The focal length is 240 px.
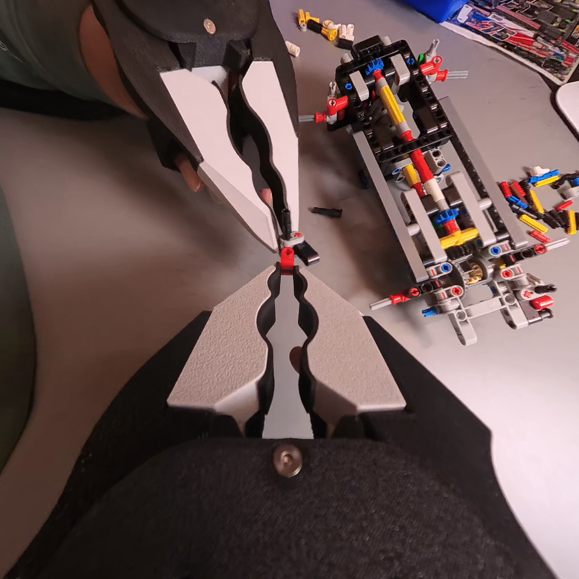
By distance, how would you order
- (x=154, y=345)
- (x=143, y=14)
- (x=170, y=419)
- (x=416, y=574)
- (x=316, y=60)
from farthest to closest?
(x=316, y=60) > (x=154, y=345) > (x=143, y=14) > (x=170, y=419) > (x=416, y=574)

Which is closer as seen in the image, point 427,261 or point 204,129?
point 204,129

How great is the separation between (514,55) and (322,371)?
0.422 m

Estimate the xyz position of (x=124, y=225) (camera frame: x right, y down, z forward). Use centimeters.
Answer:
(-13.6, -5.3, 20.1)

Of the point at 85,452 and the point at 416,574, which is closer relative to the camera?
the point at 416,574

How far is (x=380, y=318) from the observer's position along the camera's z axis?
0.189 metres

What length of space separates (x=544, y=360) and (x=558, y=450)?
0.197 feet

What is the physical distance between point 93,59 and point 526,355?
36.3 centimetres

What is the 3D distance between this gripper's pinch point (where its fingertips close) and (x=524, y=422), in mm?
200

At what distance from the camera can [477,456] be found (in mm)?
54

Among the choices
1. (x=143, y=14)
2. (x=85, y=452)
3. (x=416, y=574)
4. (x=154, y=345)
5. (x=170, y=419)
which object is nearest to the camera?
(x=416, y=574)

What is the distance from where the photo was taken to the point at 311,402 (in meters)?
0.075

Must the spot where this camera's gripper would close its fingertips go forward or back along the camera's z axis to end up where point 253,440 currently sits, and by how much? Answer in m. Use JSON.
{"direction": "back", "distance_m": 0.100}

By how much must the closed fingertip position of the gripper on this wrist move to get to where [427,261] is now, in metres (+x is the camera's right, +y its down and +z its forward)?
(0.091, -0.004, 0.008)

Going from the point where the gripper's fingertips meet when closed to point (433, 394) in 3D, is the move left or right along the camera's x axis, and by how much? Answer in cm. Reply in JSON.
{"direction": "right", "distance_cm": 3.9}

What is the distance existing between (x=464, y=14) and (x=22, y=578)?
51.8 cm

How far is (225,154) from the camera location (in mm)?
128

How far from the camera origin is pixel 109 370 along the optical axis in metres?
0.171

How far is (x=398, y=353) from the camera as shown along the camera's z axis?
0.258 ft

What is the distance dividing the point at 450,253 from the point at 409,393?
0.435 ft

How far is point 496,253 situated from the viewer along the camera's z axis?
15.5 centimetres

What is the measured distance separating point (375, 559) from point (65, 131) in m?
0.342

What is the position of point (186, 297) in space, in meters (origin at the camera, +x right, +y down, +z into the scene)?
(-0.079, 0.006, 0.187)

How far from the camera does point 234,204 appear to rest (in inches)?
5.39

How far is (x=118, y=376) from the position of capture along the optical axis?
0.170 metres

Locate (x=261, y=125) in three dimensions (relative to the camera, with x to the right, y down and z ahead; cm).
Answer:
(-1.6, -9.3, 13.8)

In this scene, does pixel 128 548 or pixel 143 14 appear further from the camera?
pixel 143 14
